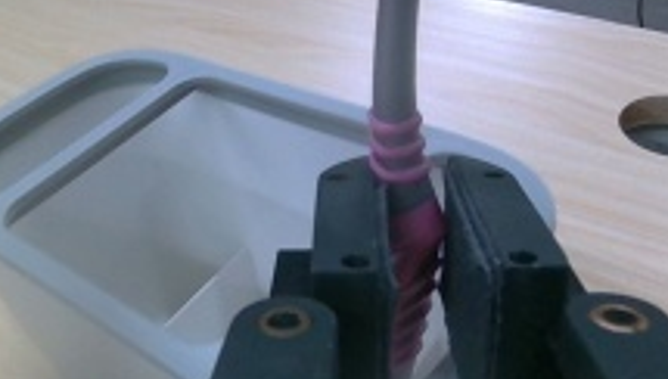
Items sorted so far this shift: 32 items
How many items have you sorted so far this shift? I have sorted 32 items so far this shift.
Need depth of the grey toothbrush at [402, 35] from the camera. 91 mm
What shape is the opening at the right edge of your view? Round, partly cut off
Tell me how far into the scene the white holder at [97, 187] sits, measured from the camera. 183 mm
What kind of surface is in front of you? It is a light surface with a wood-grain look.
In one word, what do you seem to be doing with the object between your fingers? Placing
